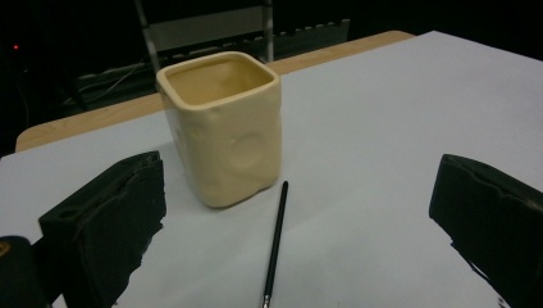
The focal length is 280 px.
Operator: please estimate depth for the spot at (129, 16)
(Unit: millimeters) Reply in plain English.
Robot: The depth of the spot at (129, 16) is 1813 millimeters.
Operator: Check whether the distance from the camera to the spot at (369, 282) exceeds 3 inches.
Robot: yes
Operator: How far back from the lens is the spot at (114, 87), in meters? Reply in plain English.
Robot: The spot at (114, 87) appears at a camera distance of 1.780 meters.
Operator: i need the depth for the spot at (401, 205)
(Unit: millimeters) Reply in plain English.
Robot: The depth of the spot at (401, 205) is 257 millimeters.
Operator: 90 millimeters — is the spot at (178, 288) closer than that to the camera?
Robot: no
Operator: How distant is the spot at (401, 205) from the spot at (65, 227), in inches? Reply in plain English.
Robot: In the real scene, the spot at (65, 227) and the spot at (401, 205) are separated by 10.3 inches, point to point.
